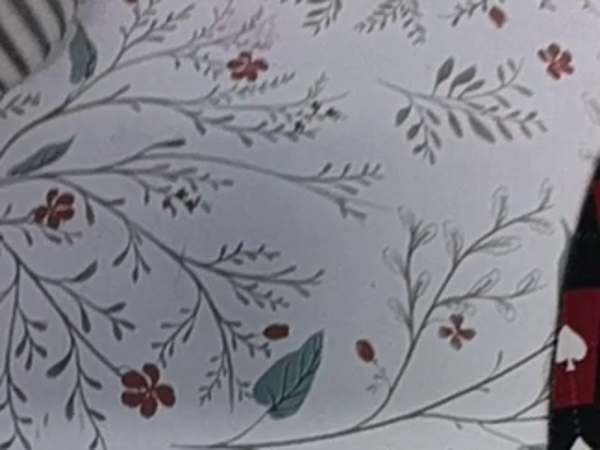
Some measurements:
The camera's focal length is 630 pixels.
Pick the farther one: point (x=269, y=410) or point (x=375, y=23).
Looks like point (x=375, y=23).

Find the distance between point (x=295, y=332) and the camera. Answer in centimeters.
That's 21.3 cm.

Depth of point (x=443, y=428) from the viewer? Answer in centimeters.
20.3 cm.

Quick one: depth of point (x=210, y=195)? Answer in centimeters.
It's roughly 22.7 cm from the lens.

